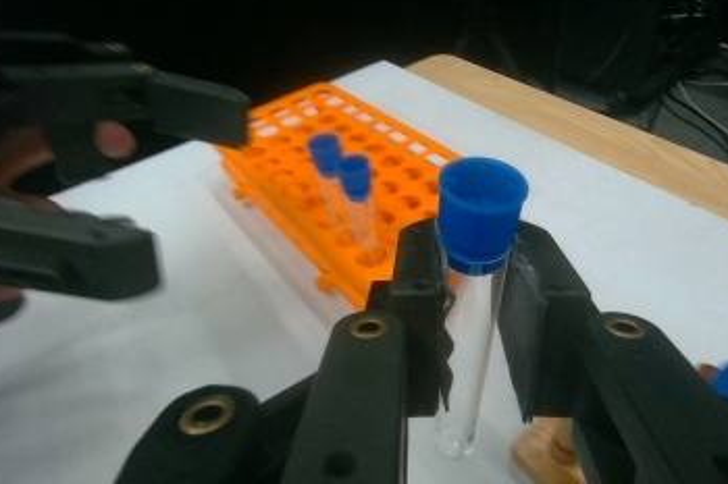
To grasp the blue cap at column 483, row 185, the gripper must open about 12 mm.
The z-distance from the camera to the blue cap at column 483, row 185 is 70 mm.
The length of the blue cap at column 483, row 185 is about 18 mm.
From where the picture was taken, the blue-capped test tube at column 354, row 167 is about 213 mm away.
